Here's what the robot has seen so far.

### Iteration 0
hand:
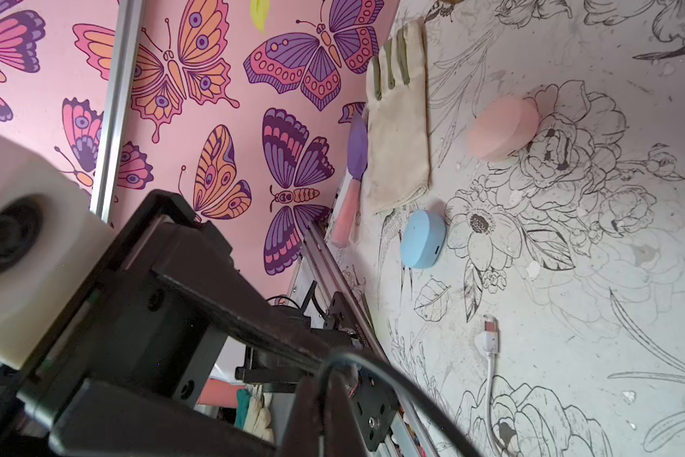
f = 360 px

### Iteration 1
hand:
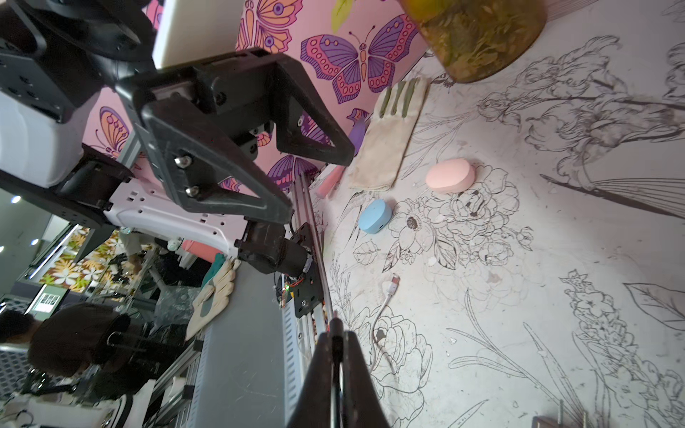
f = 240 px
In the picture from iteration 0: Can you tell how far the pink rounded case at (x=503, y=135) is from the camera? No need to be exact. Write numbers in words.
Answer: twelve inches
